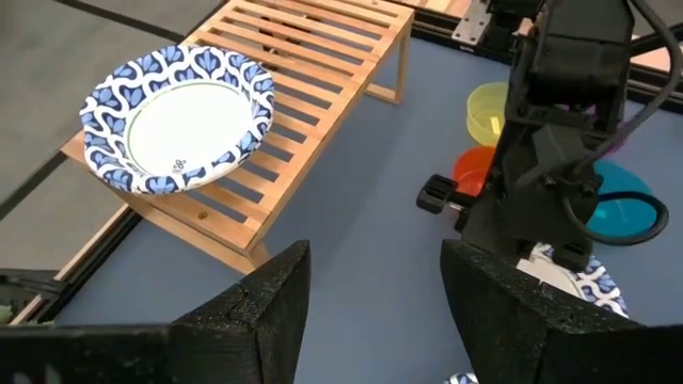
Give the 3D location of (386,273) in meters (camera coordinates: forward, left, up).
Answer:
(0.479, -0.058, -0.108)

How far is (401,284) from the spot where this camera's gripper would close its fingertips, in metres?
0.381

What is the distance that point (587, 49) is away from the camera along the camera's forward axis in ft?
0.843

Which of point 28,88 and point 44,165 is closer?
point 44,165

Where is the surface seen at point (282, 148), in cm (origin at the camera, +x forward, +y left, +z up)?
(36.6, 6.6, 4.9)

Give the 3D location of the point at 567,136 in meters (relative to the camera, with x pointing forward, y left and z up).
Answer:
(0.255, -0.165, 0.044)

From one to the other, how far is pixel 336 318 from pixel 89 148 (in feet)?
1.089

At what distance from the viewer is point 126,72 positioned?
13.95 inches

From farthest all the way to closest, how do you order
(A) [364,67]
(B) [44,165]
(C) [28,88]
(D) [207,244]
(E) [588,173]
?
1. (C) [28,88]
2. (B) [44,165]
3. (D) [207,244]
4. (A) [364,67]
5. (E) [588,173]

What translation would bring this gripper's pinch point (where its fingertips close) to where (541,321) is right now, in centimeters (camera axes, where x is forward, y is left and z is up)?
(-5.0, -2.4, -0.3)

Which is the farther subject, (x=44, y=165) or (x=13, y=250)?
(x=44, y=165)

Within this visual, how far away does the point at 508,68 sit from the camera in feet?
2.174

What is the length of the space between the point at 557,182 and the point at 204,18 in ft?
8.057

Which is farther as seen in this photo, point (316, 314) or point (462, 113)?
point (462, 113)

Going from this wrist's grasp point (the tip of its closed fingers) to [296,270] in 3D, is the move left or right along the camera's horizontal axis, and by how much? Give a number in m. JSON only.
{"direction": "left", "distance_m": 0.022}

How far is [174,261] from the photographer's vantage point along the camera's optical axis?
0.494 meters

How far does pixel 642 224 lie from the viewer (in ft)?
1.478

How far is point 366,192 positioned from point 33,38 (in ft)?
8.961

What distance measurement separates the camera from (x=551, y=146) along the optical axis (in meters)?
0.250

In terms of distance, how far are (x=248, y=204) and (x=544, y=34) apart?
0.293 meters

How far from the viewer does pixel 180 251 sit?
1.642ft

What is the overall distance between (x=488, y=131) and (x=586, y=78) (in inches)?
11.41

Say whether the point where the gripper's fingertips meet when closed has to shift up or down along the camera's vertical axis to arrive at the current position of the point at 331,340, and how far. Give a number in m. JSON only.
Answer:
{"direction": "down", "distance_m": 0.166}

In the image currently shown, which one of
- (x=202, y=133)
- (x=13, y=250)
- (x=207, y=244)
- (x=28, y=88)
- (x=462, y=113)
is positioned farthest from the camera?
(x=28, y=88)

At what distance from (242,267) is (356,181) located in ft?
0.700

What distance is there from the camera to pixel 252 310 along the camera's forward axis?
6.2 cm

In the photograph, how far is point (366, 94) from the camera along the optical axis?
25.35 inches
